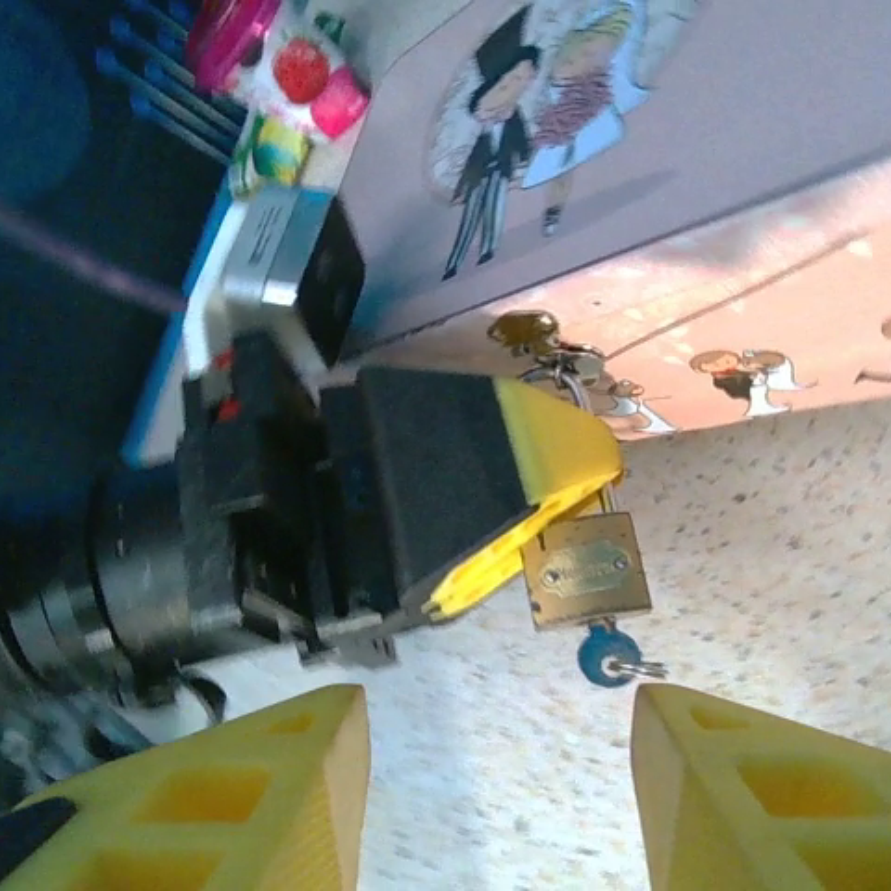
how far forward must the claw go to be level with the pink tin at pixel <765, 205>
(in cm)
About 9 cm, forward only.

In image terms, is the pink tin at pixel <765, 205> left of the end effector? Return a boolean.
False

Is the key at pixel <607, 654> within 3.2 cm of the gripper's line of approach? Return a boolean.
False

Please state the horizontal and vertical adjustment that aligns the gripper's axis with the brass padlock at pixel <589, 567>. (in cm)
Shift 2 cm right and 3 cm down.

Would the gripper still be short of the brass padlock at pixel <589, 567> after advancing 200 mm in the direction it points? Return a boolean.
False

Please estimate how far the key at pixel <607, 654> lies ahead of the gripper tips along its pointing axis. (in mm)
That'd be 68 mm.

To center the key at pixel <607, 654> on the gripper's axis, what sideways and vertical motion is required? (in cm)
Move 3 cm right and 5 cm down.

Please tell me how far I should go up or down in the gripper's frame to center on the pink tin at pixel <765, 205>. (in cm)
Shift 5 cm up.

